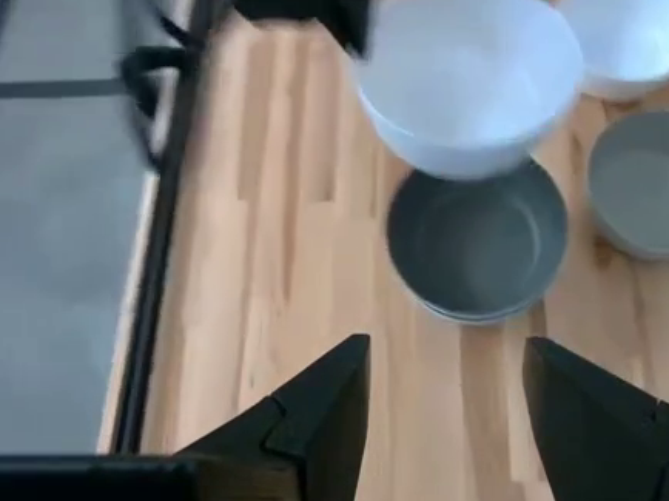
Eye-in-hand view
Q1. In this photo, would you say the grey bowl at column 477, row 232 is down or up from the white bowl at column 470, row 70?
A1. down

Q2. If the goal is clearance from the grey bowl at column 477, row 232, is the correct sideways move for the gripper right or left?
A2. left

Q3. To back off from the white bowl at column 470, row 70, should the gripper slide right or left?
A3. left

